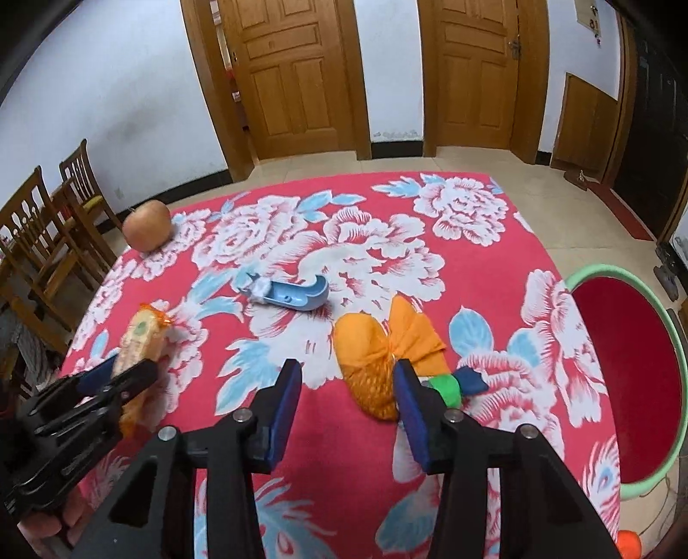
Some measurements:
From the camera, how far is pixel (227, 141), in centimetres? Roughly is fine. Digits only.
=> 140
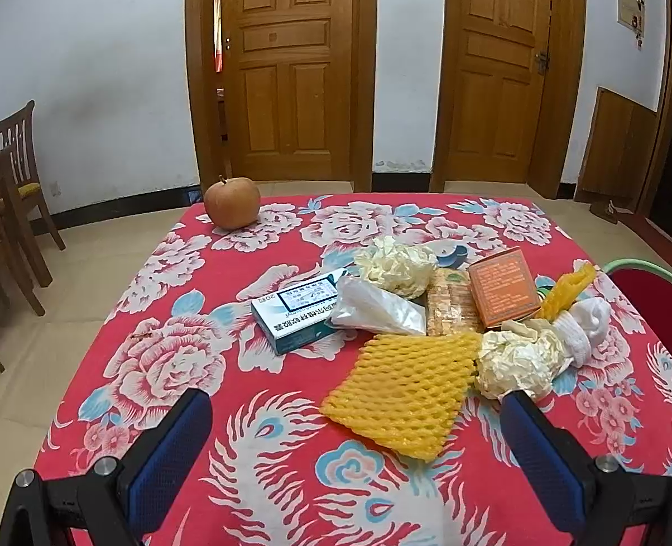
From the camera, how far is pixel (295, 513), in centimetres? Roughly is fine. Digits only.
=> 15
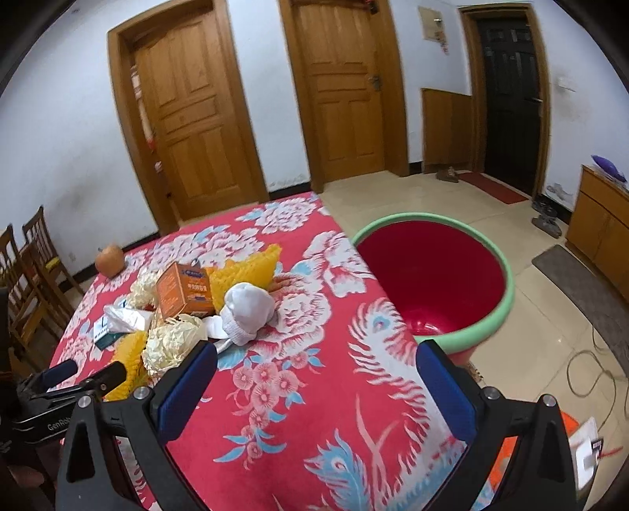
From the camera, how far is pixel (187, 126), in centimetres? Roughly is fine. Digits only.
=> 152
